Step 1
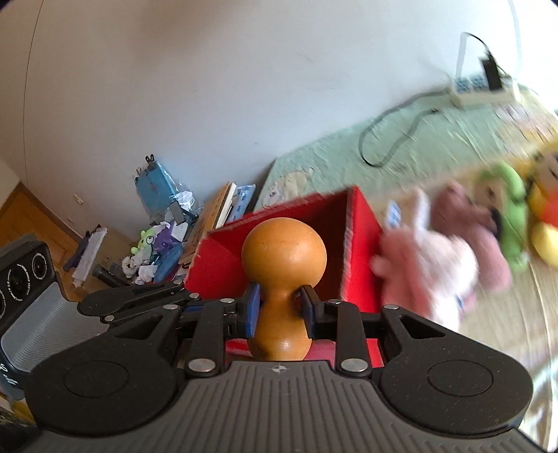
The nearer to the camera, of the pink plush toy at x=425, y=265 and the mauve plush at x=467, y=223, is the pink plush toy.
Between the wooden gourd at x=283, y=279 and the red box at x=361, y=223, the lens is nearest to the wooden gourd.
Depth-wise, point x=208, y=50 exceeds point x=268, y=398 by 53 cm.
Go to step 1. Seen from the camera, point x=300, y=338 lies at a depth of 12 cm.
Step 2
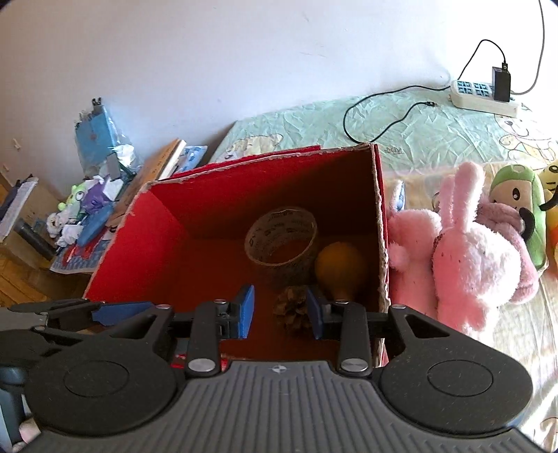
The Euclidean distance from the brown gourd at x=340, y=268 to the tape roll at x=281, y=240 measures 11 cm.
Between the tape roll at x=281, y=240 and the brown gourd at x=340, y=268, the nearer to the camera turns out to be the brown gourd.
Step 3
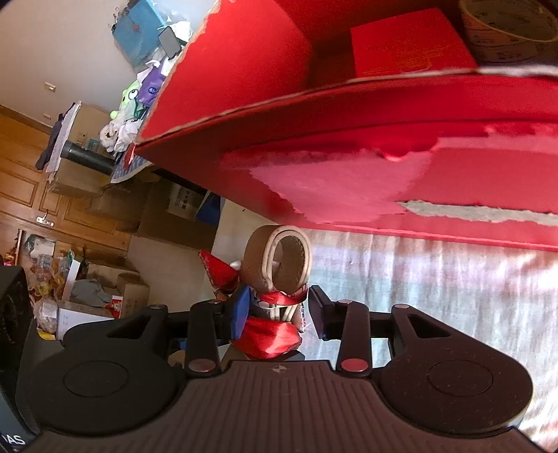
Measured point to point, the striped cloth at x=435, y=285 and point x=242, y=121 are 14 cm apart.
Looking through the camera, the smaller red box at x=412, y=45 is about 13 cm away.
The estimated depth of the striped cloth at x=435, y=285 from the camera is 13 cm.
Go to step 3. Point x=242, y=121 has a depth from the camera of 6 cm.
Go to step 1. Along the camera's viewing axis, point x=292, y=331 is 12 cm out.
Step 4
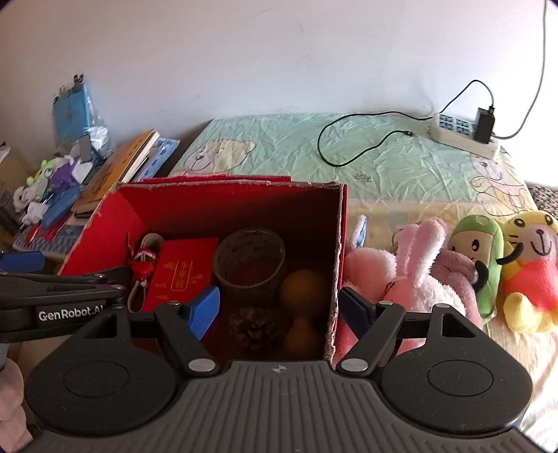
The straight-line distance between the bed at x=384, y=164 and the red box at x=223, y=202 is 31 cm.
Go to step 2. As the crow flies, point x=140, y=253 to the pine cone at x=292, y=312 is 21 cm.
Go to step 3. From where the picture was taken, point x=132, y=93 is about 69 cm away.
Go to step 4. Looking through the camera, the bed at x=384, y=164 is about 45 cm away.
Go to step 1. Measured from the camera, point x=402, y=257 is 27 cm away.
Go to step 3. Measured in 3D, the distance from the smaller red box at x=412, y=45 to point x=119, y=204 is 117 cm.
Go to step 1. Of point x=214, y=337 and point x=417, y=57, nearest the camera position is point x=214, y=337.
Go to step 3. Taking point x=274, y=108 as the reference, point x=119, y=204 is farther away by 93 cm.
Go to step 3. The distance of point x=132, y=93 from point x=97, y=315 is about 140 cm.
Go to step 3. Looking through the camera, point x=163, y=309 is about 9 cm away.
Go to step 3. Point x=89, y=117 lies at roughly 82 cm from the camera.
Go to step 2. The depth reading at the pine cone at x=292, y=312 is 24 cm.
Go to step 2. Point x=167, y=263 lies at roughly 36 cm from the camera.
